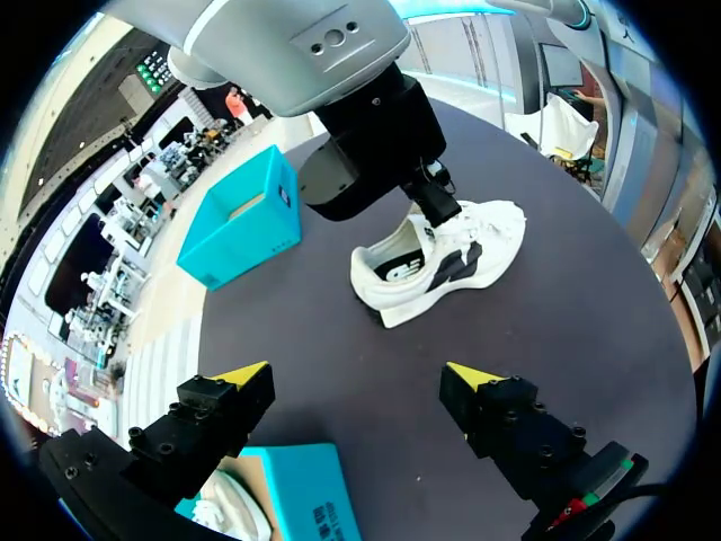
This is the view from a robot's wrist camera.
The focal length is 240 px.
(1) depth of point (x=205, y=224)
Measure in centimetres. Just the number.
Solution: 61.7
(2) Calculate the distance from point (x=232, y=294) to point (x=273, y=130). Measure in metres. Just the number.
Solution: 5.731
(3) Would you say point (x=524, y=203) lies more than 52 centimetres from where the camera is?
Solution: No
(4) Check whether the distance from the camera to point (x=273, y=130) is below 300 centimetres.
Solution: No
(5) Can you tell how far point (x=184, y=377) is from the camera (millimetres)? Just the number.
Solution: 1539
